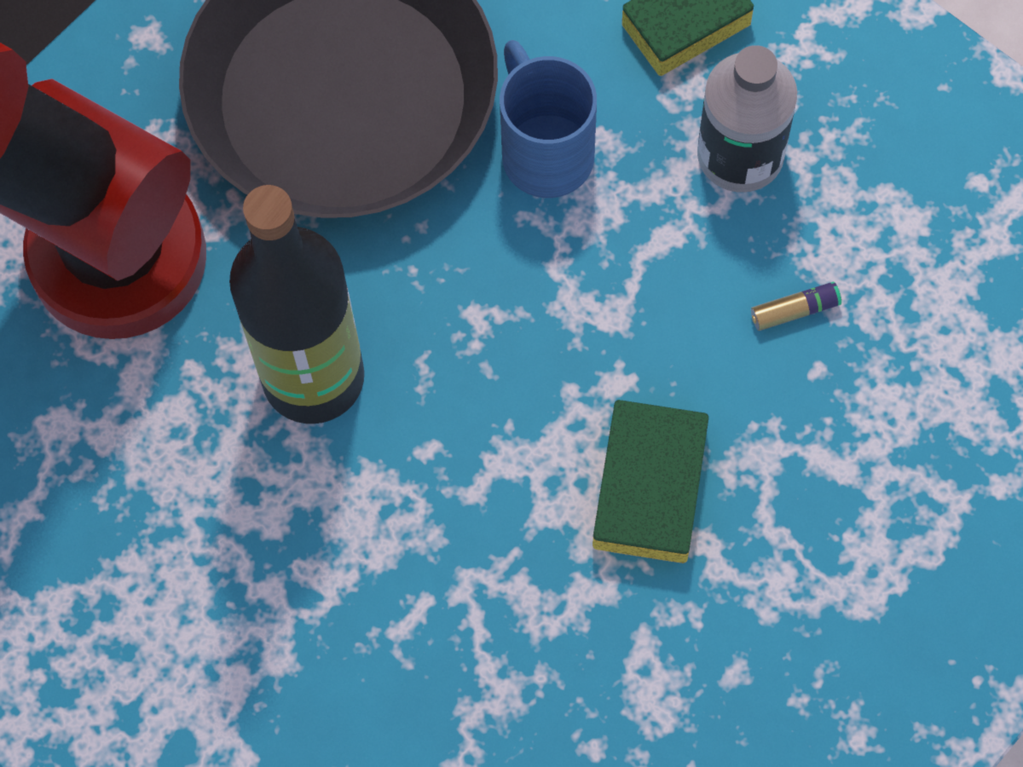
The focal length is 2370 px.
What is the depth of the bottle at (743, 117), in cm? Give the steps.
Physical size ≈ 6.5 cm
Endpoints: (702, 109), (790, 127)
Apparent size = √((790 - 702)² + (127 - 109)²) = 90 px
Depth = focal length × physical size / apparent size = 2370 × 6.5 / 90 = 171.2 cm
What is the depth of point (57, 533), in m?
1.708
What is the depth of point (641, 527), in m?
1.673
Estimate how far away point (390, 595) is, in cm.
168.9
